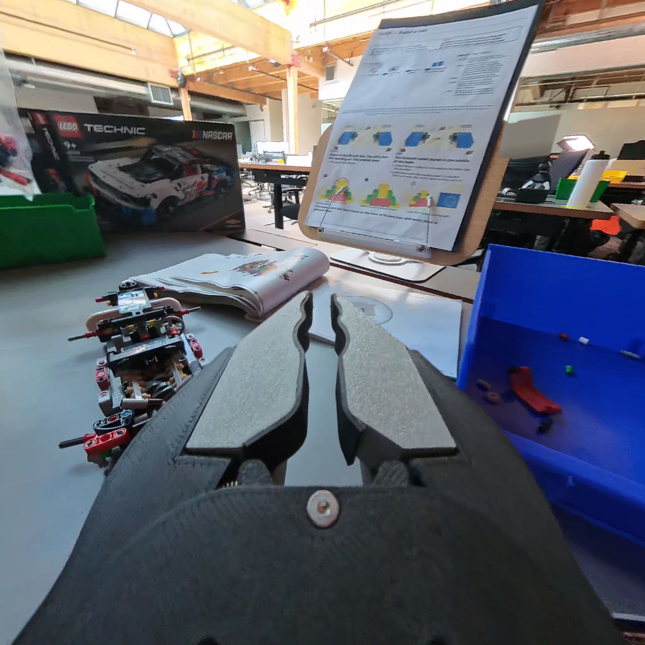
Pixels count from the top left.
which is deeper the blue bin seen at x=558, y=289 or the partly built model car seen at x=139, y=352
The blue bin sits farther back.

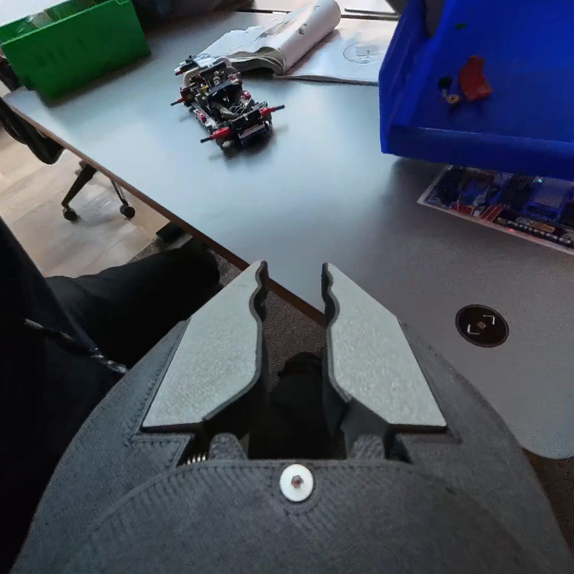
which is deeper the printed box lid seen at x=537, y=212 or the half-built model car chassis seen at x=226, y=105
The half-built model car chassis sits farther back.

